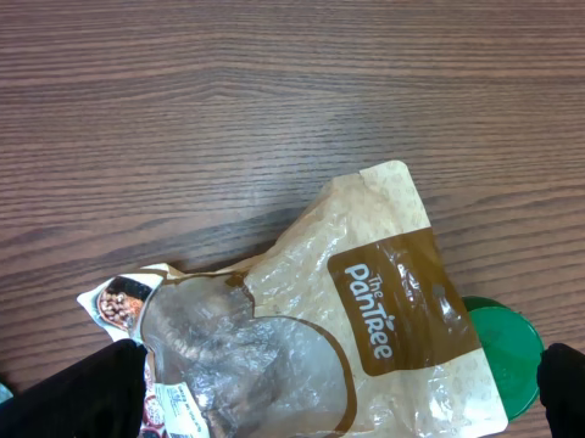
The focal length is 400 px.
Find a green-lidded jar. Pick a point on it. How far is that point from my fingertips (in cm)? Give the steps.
Where the fingertips would meet: at (350, 362), depth ≈ 9.5 cm
Green-lidded jar: at (510, 340), depth ≈ 21.0 cm
Forward = object depth - fingertip depth = 21.0 - 9.5 = 11.5 cm
Right of the fingertips ≈ 8.5 cm
Down from the fingertips ≈ 3.1 cm
Distance = sqrt(forward^2 + right^2 + down^2) = sqrt(11.5^2 + 8.5^2 + 3.1^2) = 14.6 cm
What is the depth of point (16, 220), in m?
0.255
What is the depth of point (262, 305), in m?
0.219
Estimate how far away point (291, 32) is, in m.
0.275
